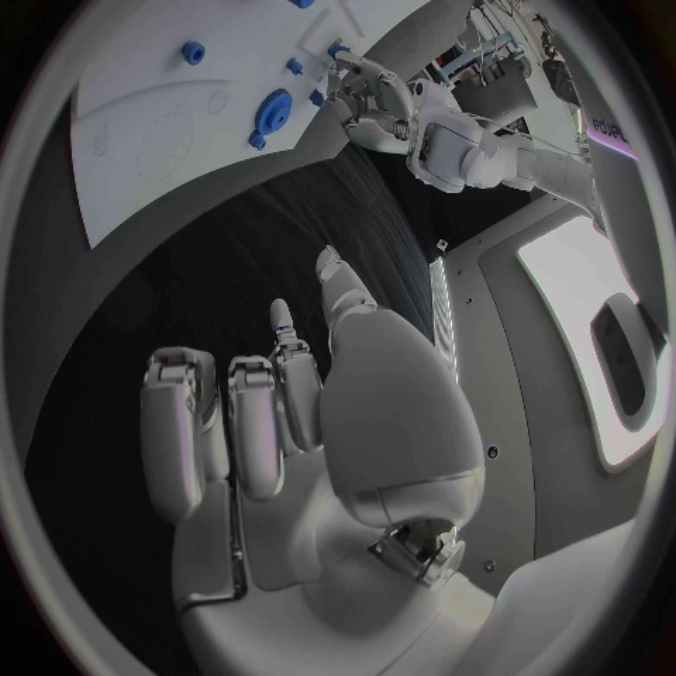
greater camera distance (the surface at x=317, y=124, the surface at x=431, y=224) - the surface at x=431, y=224
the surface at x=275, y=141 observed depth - 0.26 m
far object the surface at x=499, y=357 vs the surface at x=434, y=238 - the surface at x=434, y=238
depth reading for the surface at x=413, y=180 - 2.21 m
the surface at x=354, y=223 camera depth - 1.27 m
